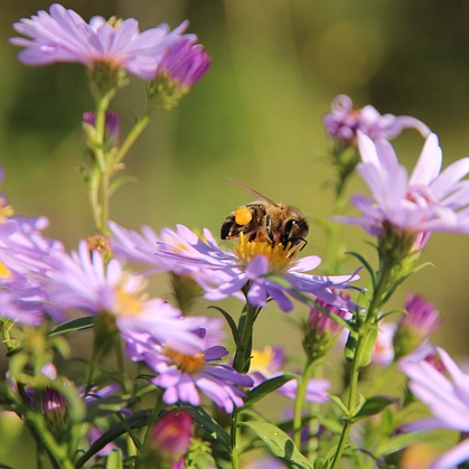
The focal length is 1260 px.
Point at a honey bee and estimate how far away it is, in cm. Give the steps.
Location: (266, 222)
Endpoints: (228, 215), (308, 230)
Size in the image = √((308 − 228)² + (230 − 215)²) = 81 px
True size ≈ 1.4 cm
Depth = focal length × true size / size in the image = 1260 × 1.4 / 81 = 21.8 cm
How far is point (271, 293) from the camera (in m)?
0.175
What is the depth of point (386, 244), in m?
0.168
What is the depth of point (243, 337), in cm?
17.6
